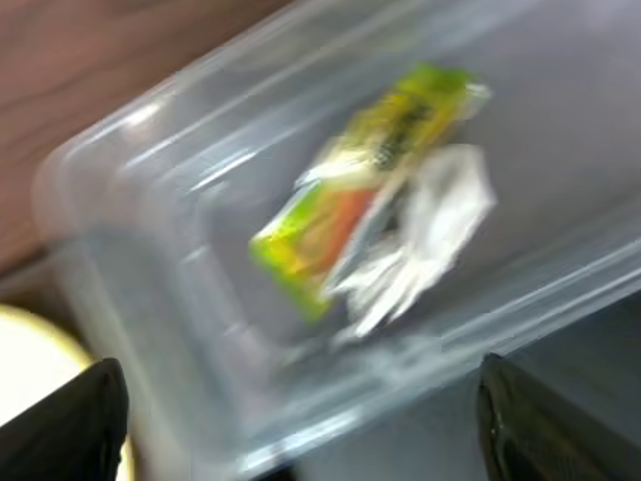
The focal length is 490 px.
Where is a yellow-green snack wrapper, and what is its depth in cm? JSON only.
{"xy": [354, 177], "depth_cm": 23.6}
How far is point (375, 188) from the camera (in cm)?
23.2
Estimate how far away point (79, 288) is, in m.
0.285
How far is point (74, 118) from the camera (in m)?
0.295
